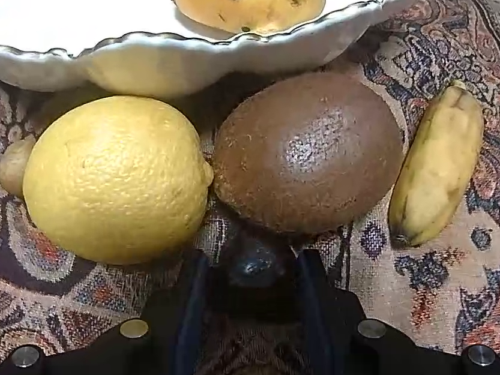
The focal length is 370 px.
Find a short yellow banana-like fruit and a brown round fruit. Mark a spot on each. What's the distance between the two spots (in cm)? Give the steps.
Short yellow banana-like fruit: at (445, 150), depth ≈ 13.0 cm
Brown round fruit: at (308, 152), depth ≈ 10.6 cm
Gap across the image ≈ 5.9 cm
Depth gap = 13.0 − 10.6 = 2.4 cm
Total distance = √(gap across the image² + depth gap²) = √(5.9² + 2.4²) = 6.4 cm
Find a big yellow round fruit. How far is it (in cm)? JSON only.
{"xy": [118, 177], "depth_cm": 9.1}
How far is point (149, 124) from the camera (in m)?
0.099
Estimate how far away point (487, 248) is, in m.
0.132
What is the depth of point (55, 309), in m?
0.112
